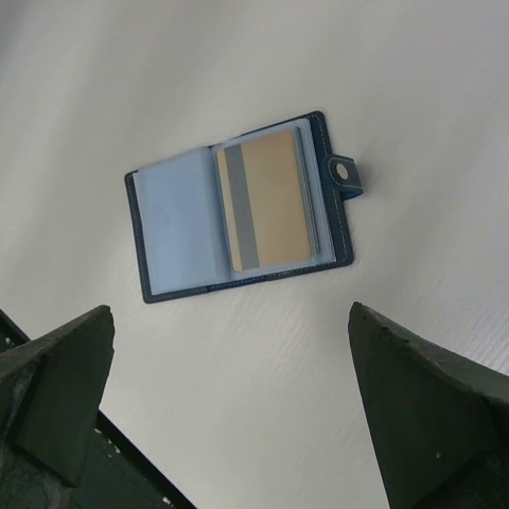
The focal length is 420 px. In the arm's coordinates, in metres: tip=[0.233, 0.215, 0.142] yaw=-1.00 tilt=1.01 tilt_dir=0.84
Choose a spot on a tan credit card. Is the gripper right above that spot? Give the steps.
Tan credit card: at (267, 228)
Spot straight below the gripper: (314, 305)
Offset right in the image ~ -0.028 m
Offset up in the image ~ 0.050 m
Image right, in the arm's axes = (cos(yaw), sin(yaw)) = (cos(-1.00), sin(-1.00)) = (0.540, -0.841)
Image up, in the arm's axes = (-sin(yaw), cos(yaw)) = (0.841, 0.540)
Move = offset right * image right + offset up * image up = -0.028 * (0.540, -0.841) + 0.050 * (0.841, 0.540) = (0.027, 0.051) m
Target = tip + move = (0.233, 0.215) + (0.027, 0.051) = (0.260, 0.266) m
Distance to move = sqrt(0.027**2 + 0.051**2) = 0.058 m
Lined up (within 0.02 m)? 0.058 >= 0.02, so no
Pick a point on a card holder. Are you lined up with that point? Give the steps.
Card holder: at (241, 211)
Spot straight below the gripper: (314, 305)
Offset right in the image ~ -0.046 m
Offset up in the image ~ 0.063 m
Image right, in the arm's axes = (cos(yaw), sin(yaw)) = (cos(-1.00), sin(-1.00)) = (0.540, -0.841)
Image up, in the arm's axes = (-sin(yaw), cos(yaw)) = (0.841, 0.540)
Move = offset right * image right + offset up * image up = -0.046 * (0.540, -0.841) + 0.063 * (0.841, 0.540) = (0.028, 0.073) m
Target = tip + move = (0.233, 0.215) + (0.028, 0.073) = (0.261, 0.288) m
Distance to move = sqrt(0.028**2 + 0.073**2) = 0.078 m
Lined up (within 0.02 m)? 0.078 >= 0.02, so no
